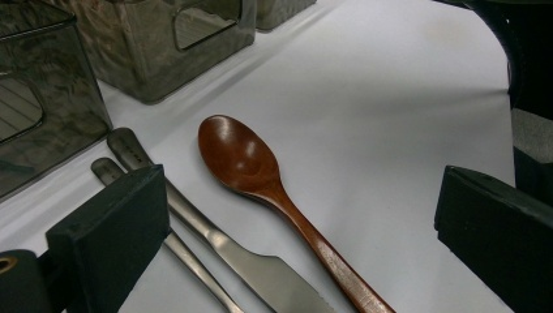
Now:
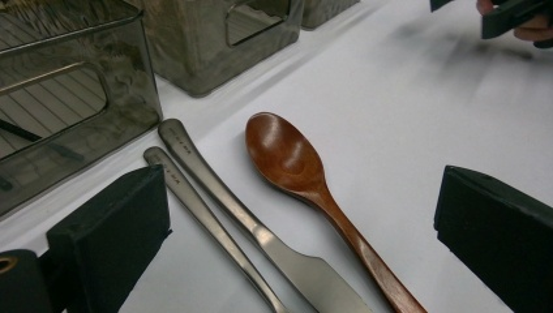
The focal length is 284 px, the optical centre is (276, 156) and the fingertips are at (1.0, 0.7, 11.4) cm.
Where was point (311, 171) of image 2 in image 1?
[266, 171]
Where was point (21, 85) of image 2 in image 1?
out of view
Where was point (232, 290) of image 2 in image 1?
[188, 297]
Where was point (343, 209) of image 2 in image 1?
[298, 205]
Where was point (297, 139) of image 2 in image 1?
[251, 140]
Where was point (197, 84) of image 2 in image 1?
[149, 90]
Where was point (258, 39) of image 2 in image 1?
[211, 43]
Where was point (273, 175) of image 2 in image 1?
[228, 178]
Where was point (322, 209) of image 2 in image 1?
[277, 207]
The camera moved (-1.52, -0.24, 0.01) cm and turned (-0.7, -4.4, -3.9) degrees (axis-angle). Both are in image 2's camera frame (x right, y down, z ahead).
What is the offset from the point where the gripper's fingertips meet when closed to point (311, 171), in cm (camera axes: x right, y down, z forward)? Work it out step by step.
Same point in image 1: (266, 171)
Lens distortion: small
Without the rotation = (266, 171) rotated by (0.7, 4.4, 3.9) degrees = (287, 168)
Parallax in x = 287 - 311 = -24 px
Pixels from centre = 287 - 276 = 11 px
Depth = (focal length * move right - pixels from centre * move ahead) / parallax = (284 * (-1.52) - 11 * 0.01) / (-24) = (-431.68 - 0.11) / (-24) = -431.79 / (-24) = 18.0 cm
Right of the camera = (x - centre x) * depth / focal length = (311 - 276) * 18.0 / 284 = 2.2 cm
Down from the camera = (y - centre y) * depth / focal length = (171 - 156) * 18.0 / 284 = 1.0 cm
From the fingertips = (right, down, depth) - fingertips = (2.2, 1.0, 18.0) - (1.0, 0.7, 11.4) = (1.2, 0.3, 6.6) cm
If I closed now, would that point be between the fingertips? no
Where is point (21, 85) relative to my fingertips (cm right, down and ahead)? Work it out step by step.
Same point in image 1: out of view, so can't triangulate
Depth by eye: about 12.5 cm
Right of the camera = (x - centre x) * depth / focal length = (21 - 276) * 12.5 / 284 = -11.2 cm
Down from the camera = (y - centre y) * depth / focal length = (85 - 156) * 12.5 / 284 = -3.1 cm
From the fingertips = (right, down, depth) - fingertips = (-11.2, -3.1, 12.5) - (1.0, 0.7, 11.4) = (-12.2, -3.8, 1.1) cm
If I closed now, would that point be between the fingertips? no
